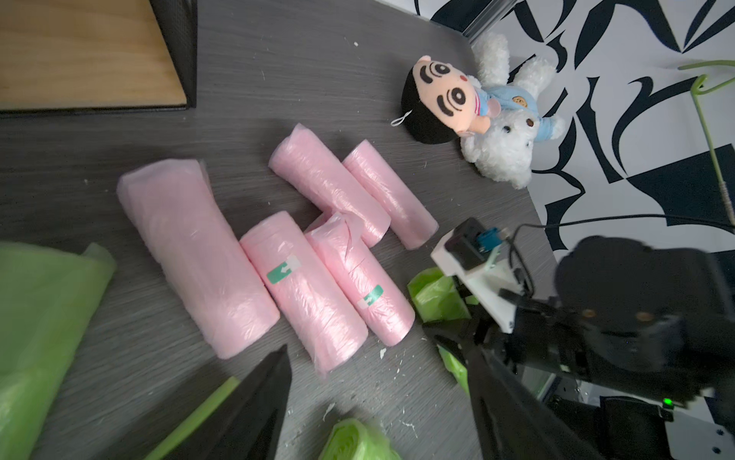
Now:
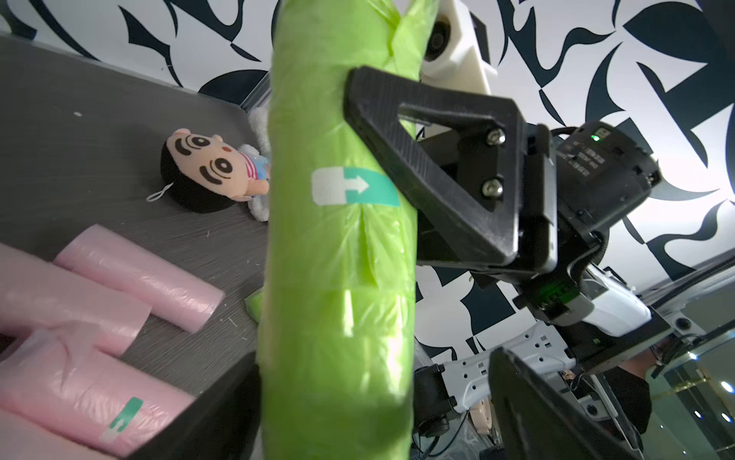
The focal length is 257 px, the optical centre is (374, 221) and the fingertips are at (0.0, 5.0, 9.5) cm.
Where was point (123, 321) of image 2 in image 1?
[375, 223]
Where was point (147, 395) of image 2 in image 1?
[385, 287]
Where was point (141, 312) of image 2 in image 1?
[385, 220]
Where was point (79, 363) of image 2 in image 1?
[354, 245]
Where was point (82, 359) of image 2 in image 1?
[355, 242]
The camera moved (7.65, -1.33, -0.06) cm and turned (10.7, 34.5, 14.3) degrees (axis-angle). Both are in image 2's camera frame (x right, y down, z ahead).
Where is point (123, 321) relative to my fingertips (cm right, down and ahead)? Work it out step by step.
Match in image 1: (375, 223)
Lens distortion: small
Without the rotation = (375, 223) rotated by (-10.7, -34.5, -14.3) degrees = (206, 301)
Parallax in x = 206 - 123 = 83 px
Pixels from centre = 206 - 374 = -168 px
Depth = (focal length * move right - pixels from centre * move ahead) / parallax = (257 * 7.65 - (-168) * (-0.06)) / 83 = (1966.05 - 10.08) / 83 = 1955.97 / 83 = 23.6 cm
Right of the camera ≈ -23.1 cm
Down from the camera ≈ 8.6 cm
Offset = (right, down, depth) - fingertips = (-23.1, 8.6, 23.6) - (0.0, 5.0, 9.5) = (-23.1, 3.6, 14.1) cm
Between the fingers? no
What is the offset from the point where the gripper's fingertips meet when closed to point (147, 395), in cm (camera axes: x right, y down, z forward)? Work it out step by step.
Match in image 1: (385, 287)
Lens distortion: small
Without the rotation = (385, 287) rotated by (-10.7, -34.5, -14.3) degrees = (238, 374)
Parallax in x = 238 - 147 = 91 px
Pixels from centre = 238 - 374 = -136 px
Depth = (focal length * move right - pixels from centre * move ahead) / parallax = (257 * 7.65 - (-136) * (-0.06)) / 91 = (1966.05 - 8.16) / 91 = 1957.89 / 91 = 21.5 cm
Right of the camera ≈ -19.0 cm
Down from the camera ≈ 13.7 cm
Offset = (right, down, depth) - fingertips = (-19.0, 13.7, 21.5) - (0.0, 5.0, 9.5) = (-19.0, 8.7, 12.0) cm
Between the fingers? no
